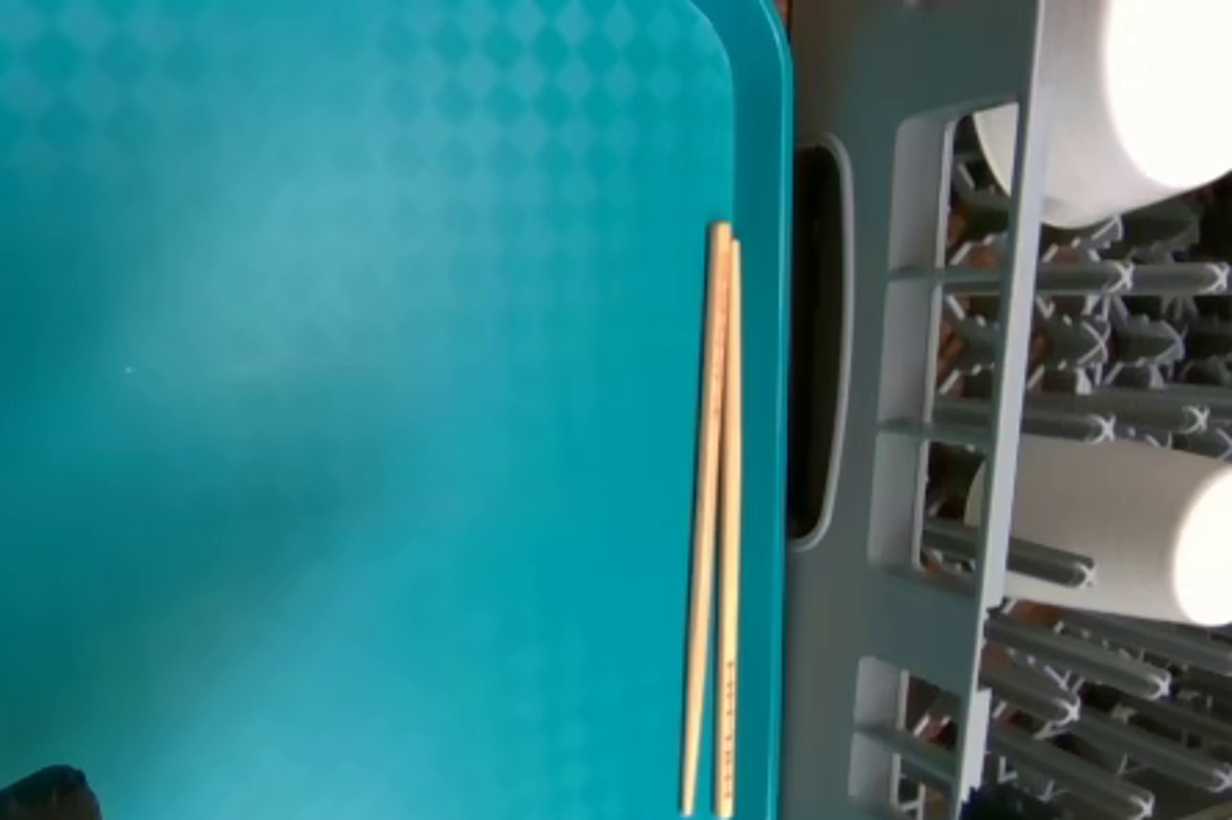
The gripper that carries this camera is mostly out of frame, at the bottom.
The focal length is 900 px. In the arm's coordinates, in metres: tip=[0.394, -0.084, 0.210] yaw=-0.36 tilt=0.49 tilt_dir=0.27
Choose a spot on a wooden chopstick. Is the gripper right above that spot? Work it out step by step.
Wooden chopstick: at (722, 230)
Spot straight below the gripper: (262, 496)
Error right in the image ≈ 0.169 m
Error up in the image ≈ 0.091 m
Image right, in the arm's axes = (cos(yaw), sin(yaw)) = (cos(-0.36), sin(-0.36)) = (0.936, -0.352)
Image up, in the arm's axes = (-sin(yaw), cos(yaw)) = (0.352, 0.936)
Move = error right · image right + error up · image up = 0.169 · (0.936, -0.352) + 0.091 · (0.352, 0.936) = (0.190, 0.026) m
Goal = tip + move = (0.394, -0.084) + (0.190, 0.026) = (0.584, -0.058) m
Distance to move = √(0.190² + 0.026²) = 0.192 m
Lined up (within 0.02 m)? 0.192 ≥ 0.02, so no
